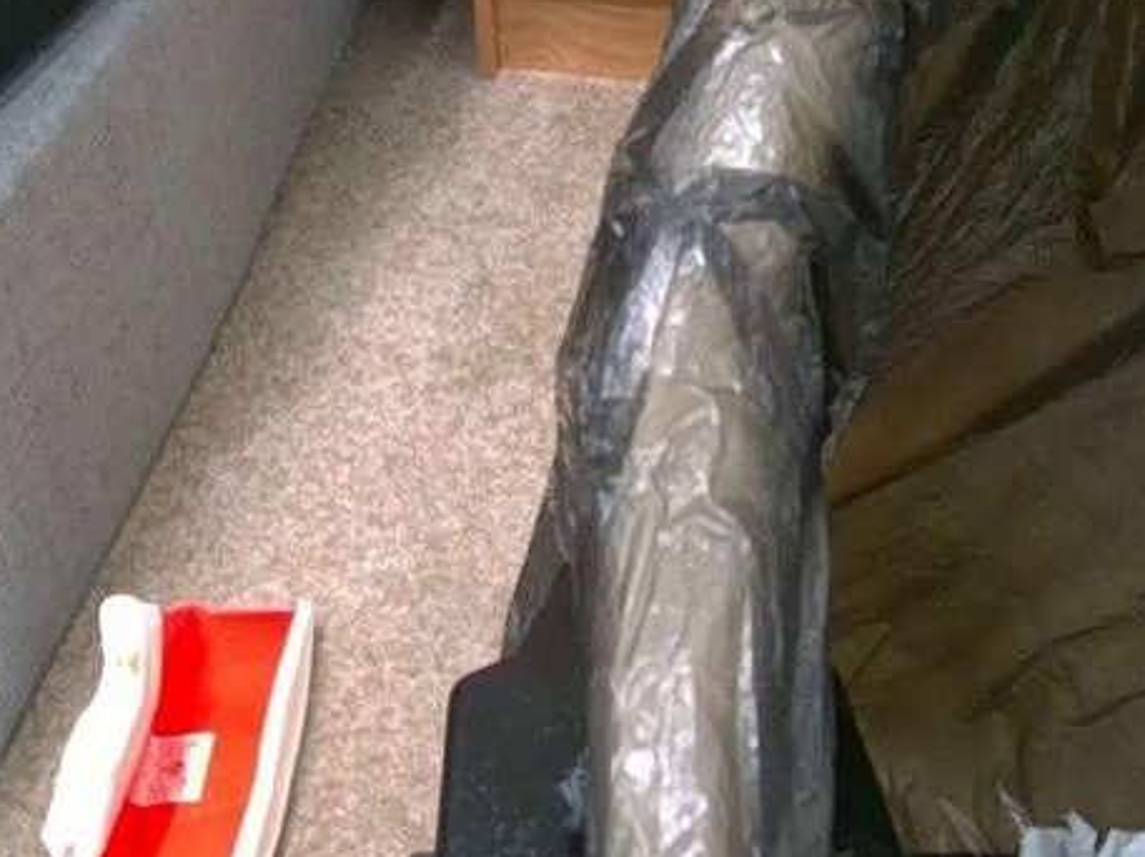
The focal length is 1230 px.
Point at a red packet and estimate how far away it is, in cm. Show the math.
Location: (169, 805)
Edge pixels: (59, 770), (281, 821)
Span in pixels = √((281 - 59)² + (821 - 770)²) = 228 px
Actual span ≈ 9.9 cm
Depth = focal length · actual span / span in pixels = 1230 · 9.9 / 228 = 53.4 cm
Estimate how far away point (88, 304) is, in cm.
60.1
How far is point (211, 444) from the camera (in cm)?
67.7
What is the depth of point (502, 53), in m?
0.87
